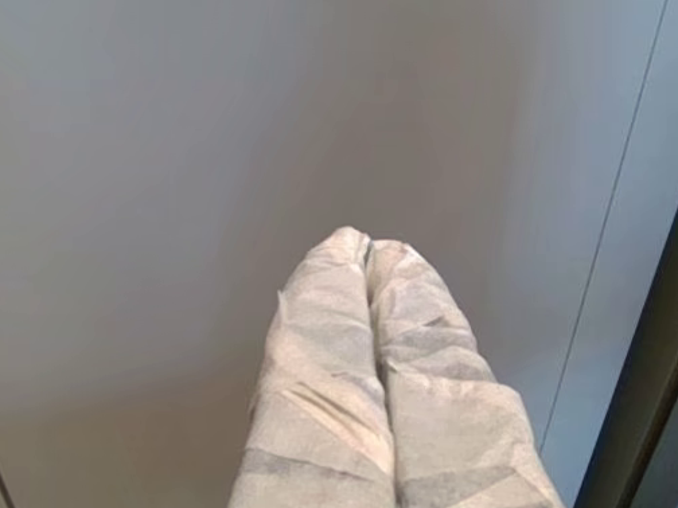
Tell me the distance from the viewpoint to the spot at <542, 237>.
64.4 centimetres
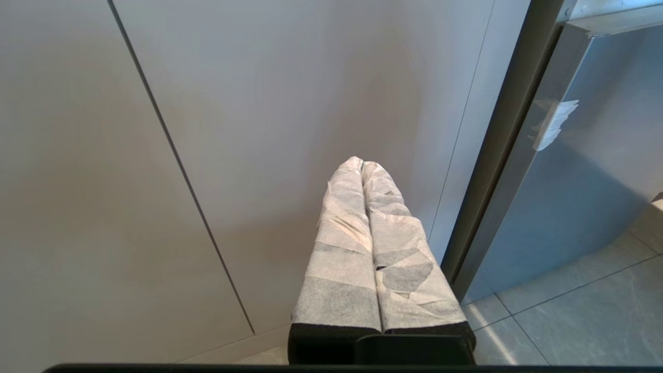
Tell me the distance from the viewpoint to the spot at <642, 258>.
109.5 centimetres
